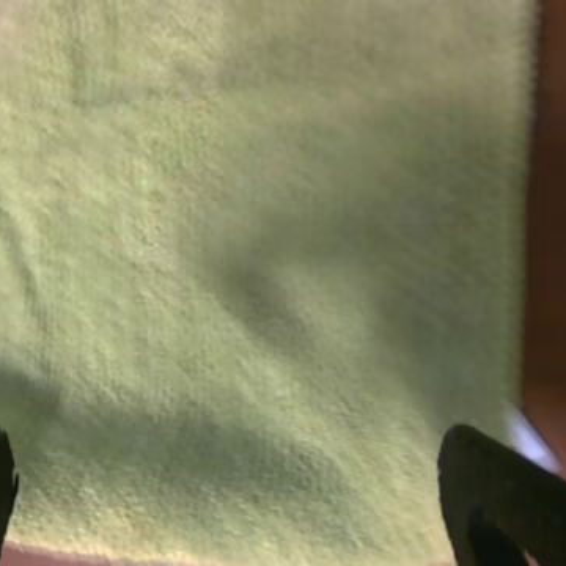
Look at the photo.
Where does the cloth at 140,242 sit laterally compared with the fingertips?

left 1 inch

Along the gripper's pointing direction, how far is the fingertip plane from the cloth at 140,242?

3 inches

